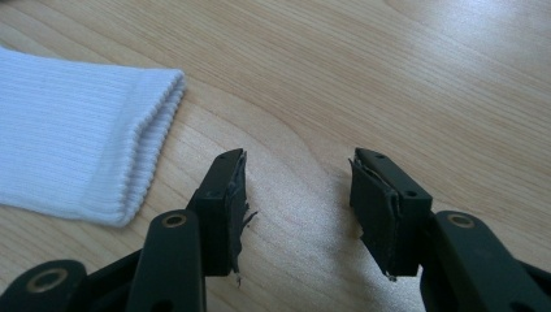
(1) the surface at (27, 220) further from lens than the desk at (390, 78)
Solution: no
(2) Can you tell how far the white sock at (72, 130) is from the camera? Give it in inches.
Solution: 4.9 inches
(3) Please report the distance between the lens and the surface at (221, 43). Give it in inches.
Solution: 5.8 inches
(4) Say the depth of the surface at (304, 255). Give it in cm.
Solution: 10.4 centimetres
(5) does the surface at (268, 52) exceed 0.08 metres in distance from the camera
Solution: yes
